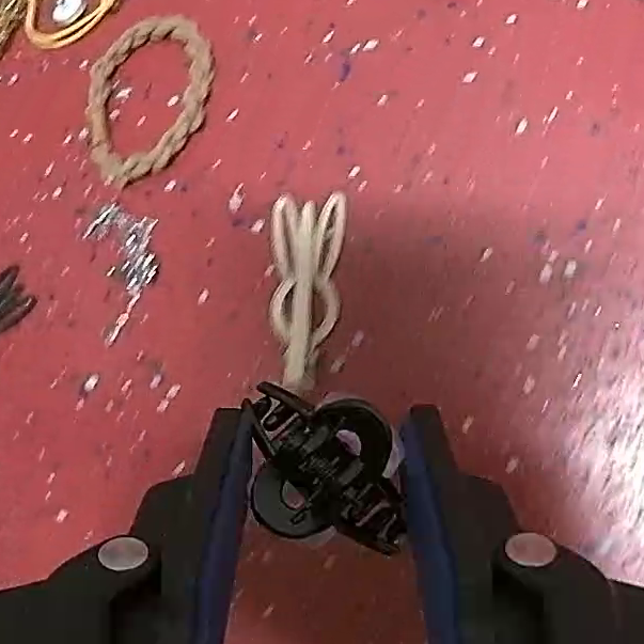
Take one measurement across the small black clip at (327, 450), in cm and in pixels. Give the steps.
True span ≈ 2.5 cm
Edge pixels: (313, 536), (336, 399)
Span in the image = √((336 − 313)² + (536 − 399)²) = 139 px
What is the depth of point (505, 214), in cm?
17.7
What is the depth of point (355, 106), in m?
0.197
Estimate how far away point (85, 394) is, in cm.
20.4
